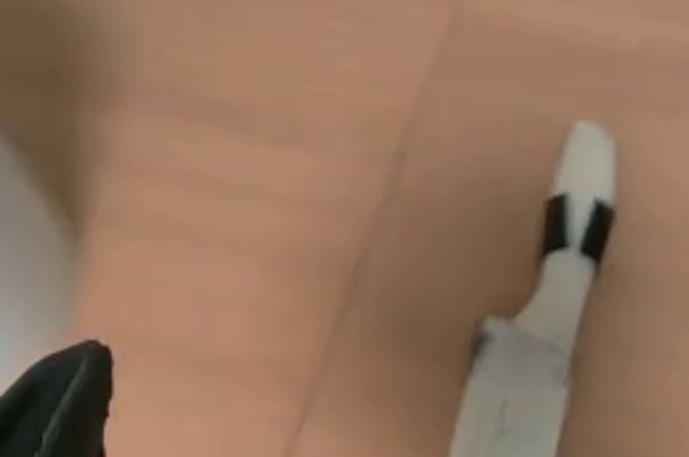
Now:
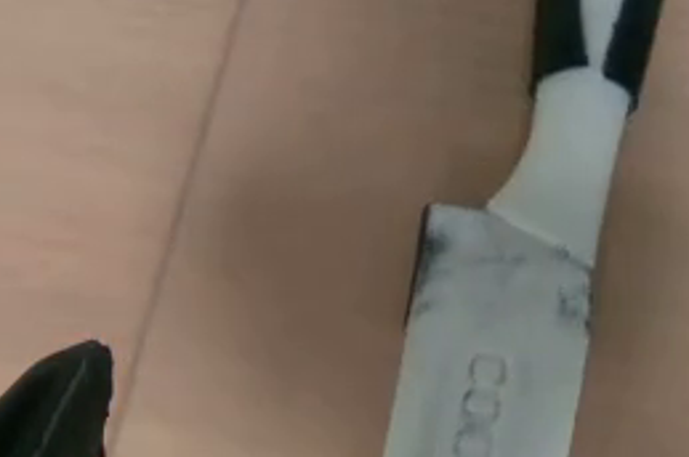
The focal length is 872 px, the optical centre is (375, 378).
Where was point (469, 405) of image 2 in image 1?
[499, 426]
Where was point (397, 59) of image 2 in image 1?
[466, 244]
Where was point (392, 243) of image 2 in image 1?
[460, 340]
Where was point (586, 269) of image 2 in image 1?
[567, 356]
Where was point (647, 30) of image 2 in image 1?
[604, 231]
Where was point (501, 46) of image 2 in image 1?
[524, 240]
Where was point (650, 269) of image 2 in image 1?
[606, 360]
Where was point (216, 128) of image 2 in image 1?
[364, 276]
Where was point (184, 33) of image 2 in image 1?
[348, 226]
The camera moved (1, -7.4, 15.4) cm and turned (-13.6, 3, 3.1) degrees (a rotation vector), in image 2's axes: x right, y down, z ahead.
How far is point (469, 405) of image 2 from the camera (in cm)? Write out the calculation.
Same point in image 1: (499, 426)
Lens distortion: small
Corrected for the turn = (499, 426) rotated by (13.6, -3, -3.1) degrees = (451, 212)
Shift in y = 212 - 405 = -193 px
Pixels from centre = 212 - 378 = -166 px
Depth = (focal length * move down - pixels from centre * move ahead) / shift = (872 * (-7.4) - (-166) * 15.4) / (-193) = (-6452.8 - (-2556.4)) / (-193) = -3896.4 / (-193) = 20.2 cm
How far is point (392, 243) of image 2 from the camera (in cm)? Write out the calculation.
Same point in image 1: (460, 340)
Lens distortion: small
Corrected for the turn = (460, 340) rotated by (13.6, -3, -3.1) degrees = (408, 123)
Shift in y = 123 - 243 = -120 px
Pixels from centre = 123 - 378 = -255 px
Depth = (focal length * move down - pixels from centre * move ahead) / shift = (872 * (-7.4) - (-255) * 15.4) / (-120) = (-6452.8 - (-3927)) / (-120) = -2525.8 / (-120) = 21.0 cm
